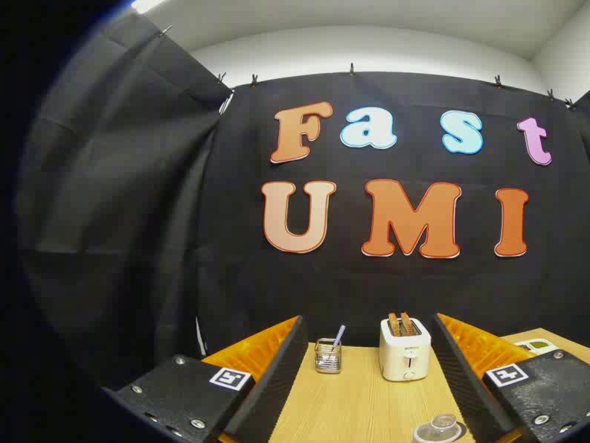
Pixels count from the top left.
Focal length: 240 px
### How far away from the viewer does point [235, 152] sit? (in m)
1.025 metres

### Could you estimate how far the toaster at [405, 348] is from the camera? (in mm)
456 millimetres

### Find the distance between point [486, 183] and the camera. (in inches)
27.5 inches

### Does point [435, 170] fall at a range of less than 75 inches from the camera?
Yep

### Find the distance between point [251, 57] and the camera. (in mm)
1281 millimetres

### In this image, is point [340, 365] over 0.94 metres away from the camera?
Nope

